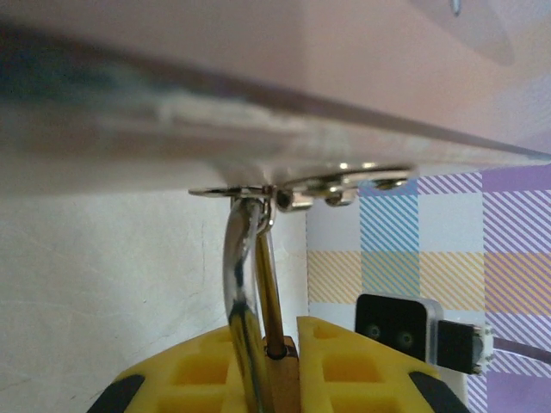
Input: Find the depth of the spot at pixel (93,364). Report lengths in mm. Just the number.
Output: 148
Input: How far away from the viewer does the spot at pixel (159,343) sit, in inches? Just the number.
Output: 7.5
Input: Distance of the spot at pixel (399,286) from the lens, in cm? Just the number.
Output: 53.4
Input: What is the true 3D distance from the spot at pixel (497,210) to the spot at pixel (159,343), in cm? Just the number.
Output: 49.5
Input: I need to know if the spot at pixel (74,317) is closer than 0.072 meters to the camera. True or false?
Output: False.
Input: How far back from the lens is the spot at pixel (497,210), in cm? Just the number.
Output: 48.5
